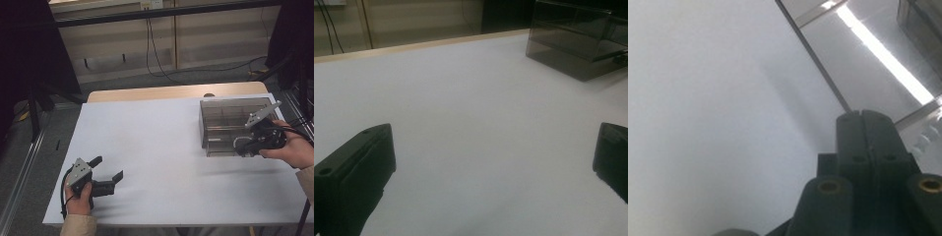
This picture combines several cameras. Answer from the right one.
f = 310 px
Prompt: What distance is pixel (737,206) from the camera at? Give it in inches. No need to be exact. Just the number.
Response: 8

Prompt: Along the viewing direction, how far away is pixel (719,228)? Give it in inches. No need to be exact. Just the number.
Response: 8

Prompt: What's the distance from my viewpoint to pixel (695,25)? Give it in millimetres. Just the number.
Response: 268

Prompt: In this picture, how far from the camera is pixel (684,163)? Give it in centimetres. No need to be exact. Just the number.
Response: 23

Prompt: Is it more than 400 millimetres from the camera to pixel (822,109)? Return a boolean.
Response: False

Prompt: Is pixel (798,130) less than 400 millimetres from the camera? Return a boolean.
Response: True

